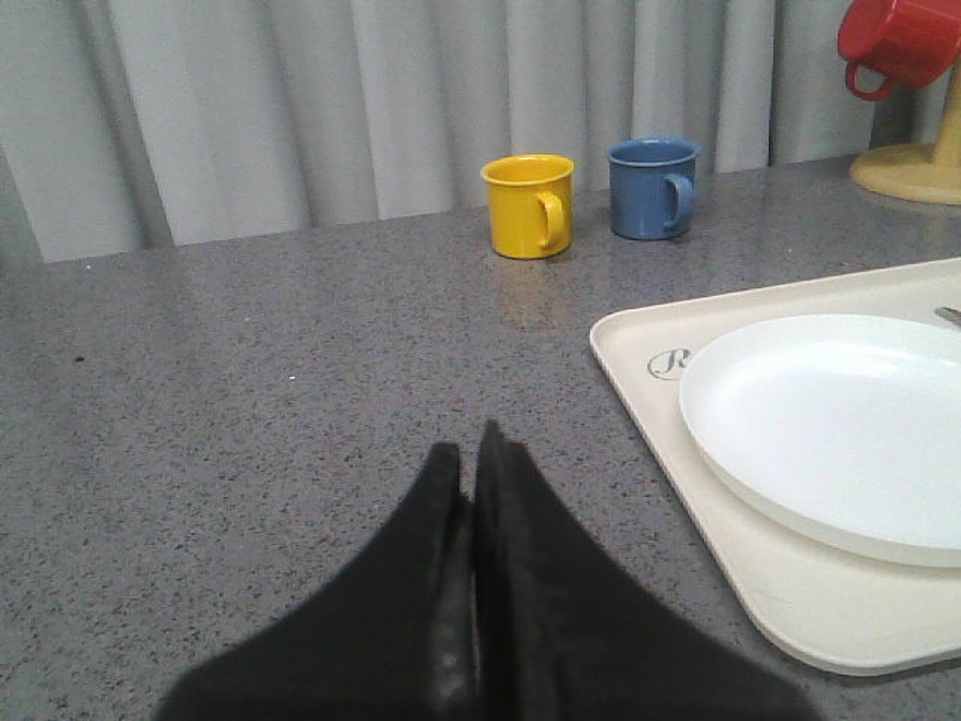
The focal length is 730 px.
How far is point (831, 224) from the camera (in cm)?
61.6
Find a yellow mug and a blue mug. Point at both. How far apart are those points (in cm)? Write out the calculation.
Yellow mug: pixel (529, 187), depth ≈ 57.2 cm
Blue mug: pixel (652, 168), depth ≈ 58.7 cm
Gap across the image ≈ 10.0 cm
Depth gap = 58.7 - 57.2 = 1.5 cm
Total distance = √(gap across the image² + depth gap²) = √(10.0² + 1.5²) = 10.1 cm
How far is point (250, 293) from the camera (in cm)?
59.6
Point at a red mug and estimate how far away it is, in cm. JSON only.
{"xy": [903, 38], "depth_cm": 58.0}
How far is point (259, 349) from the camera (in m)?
0.511
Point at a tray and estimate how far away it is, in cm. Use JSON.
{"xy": [852, 615], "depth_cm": 27.9}
